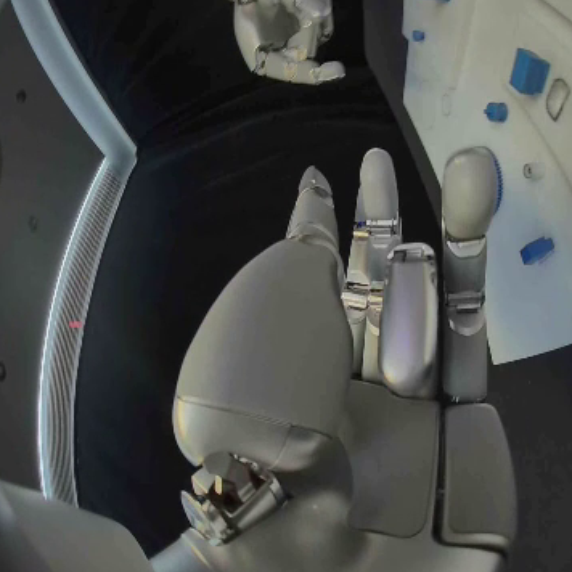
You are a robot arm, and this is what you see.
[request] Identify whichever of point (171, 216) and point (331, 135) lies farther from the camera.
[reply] Point (171, 216)
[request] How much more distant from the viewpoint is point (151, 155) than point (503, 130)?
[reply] 1.048 metres
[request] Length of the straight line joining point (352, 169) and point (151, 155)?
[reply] 1.236 metres
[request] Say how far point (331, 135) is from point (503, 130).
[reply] 0.677 metres
